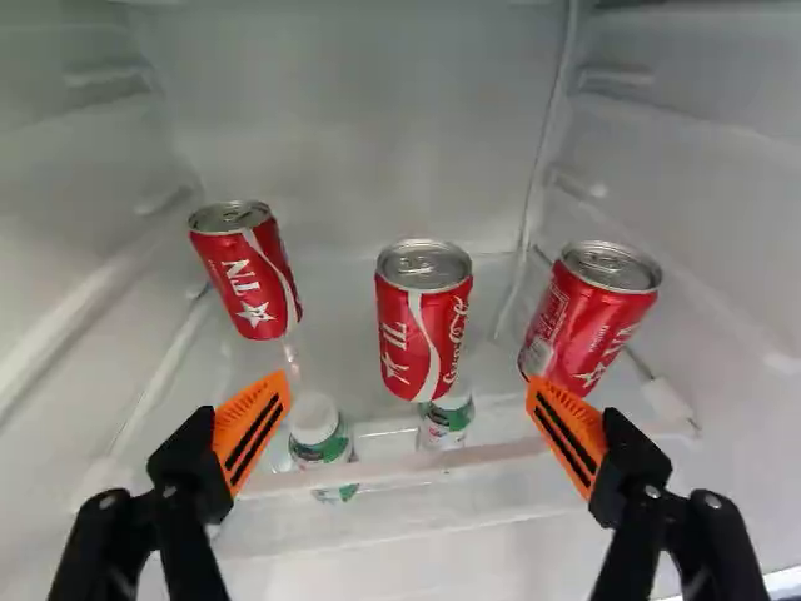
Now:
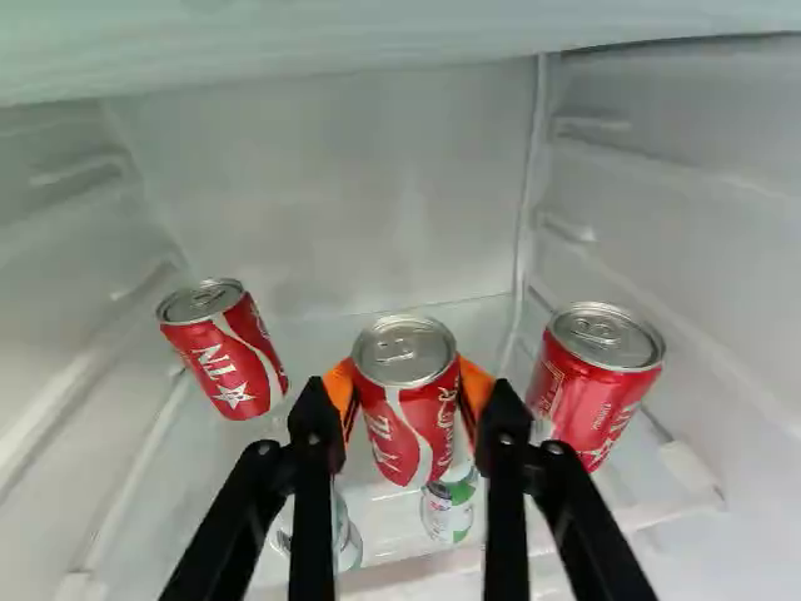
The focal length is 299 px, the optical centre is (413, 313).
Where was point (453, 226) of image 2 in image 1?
[468, 177]
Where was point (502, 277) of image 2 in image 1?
[509, 234]
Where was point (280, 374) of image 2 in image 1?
[297, 302]
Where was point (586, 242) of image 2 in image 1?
[595, 197]
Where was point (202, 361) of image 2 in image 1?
[229, 274]
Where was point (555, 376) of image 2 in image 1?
[560, 301]
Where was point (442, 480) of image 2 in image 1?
[442, 405]
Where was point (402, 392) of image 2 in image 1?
[423, 297]
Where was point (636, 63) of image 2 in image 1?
[664, 17]
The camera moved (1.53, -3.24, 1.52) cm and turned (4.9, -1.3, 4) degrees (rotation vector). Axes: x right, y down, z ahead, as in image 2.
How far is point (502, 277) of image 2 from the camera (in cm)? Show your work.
Match in image 1: (509, 234)
Lens distortion: small
With the camera's turn undone = (509, 234) rotated by (-4.9, 1.3, -4) degrees = (510, 254)
Shift in y = 254 − 277 = -23 px
Pixels from centre = 254 − 313 = -59 px
Depth = (focal length × move down − pixels from centre × move ahead) / shift = (299 × (-3.24) − (-59) × 1.52) / (-23) = (-968.76 − (-89.68)) / (-23) = -879.08 / (-23) = 38.2 cm
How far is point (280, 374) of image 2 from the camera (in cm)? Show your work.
Match in image 1: (297, 302)
Lens distortion: small
With the camera's turn undone = (297, 302) rotated by (-4.9, 1.3, -4) degrees = (305, 335)
Shift in y = 335 − 374 = -39 px
Pixels from centre = 335 − 313 = 22 px
Depth = (focal length × move down − pixels from centre × move ahead) / shift = (299 × (-3.24) − 22 × 1.52) / (-39) = (-968.76 − 33.44) / (-39) = -1002.2 / (-39) = 25.7 cm
